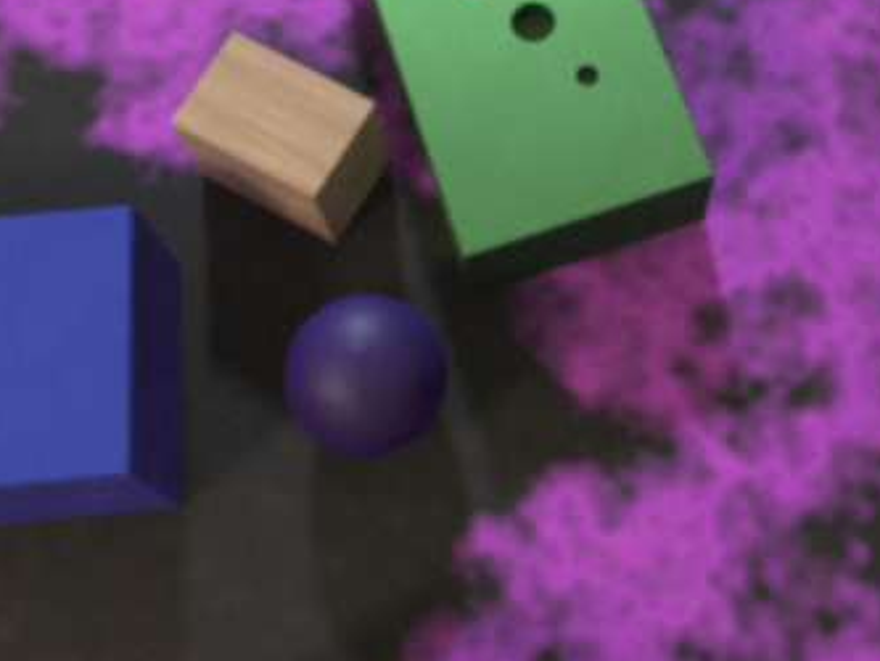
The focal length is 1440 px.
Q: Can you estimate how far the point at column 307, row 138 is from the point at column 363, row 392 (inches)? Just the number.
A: 2.7
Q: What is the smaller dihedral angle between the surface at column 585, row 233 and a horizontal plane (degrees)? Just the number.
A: 90
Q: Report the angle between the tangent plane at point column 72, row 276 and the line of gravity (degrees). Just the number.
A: 90
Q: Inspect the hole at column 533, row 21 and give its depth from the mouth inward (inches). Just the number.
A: 0.3
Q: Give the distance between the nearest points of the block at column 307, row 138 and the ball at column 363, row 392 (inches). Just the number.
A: 0.9
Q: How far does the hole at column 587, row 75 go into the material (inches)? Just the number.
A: 0.2
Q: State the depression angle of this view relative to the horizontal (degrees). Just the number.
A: 73
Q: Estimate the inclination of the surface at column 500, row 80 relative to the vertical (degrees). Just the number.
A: 90
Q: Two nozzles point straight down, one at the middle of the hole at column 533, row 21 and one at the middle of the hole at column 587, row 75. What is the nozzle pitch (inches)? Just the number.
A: 0.8
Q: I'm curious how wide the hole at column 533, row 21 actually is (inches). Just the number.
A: 0.5
